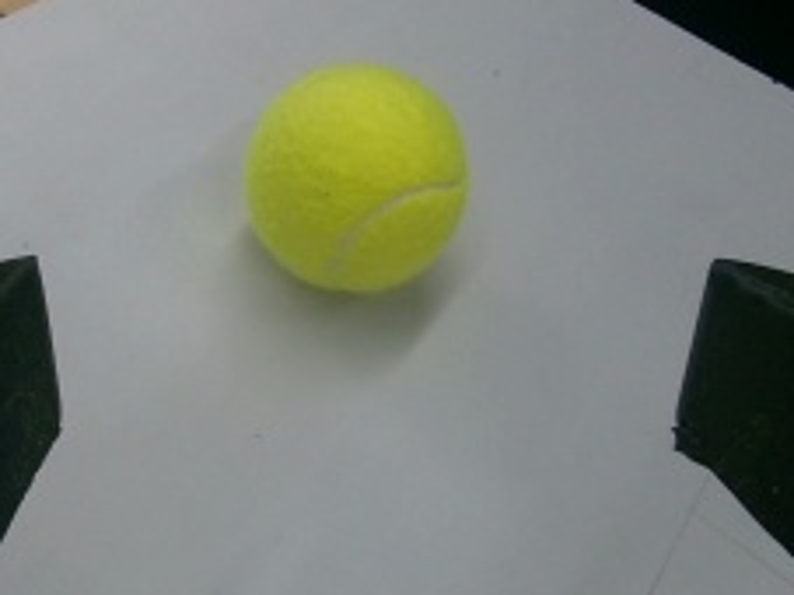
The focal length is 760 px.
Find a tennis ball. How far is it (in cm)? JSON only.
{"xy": [355, 169], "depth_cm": 19.9}
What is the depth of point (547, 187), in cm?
29.5
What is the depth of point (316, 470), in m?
0.210
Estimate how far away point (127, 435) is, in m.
0.205
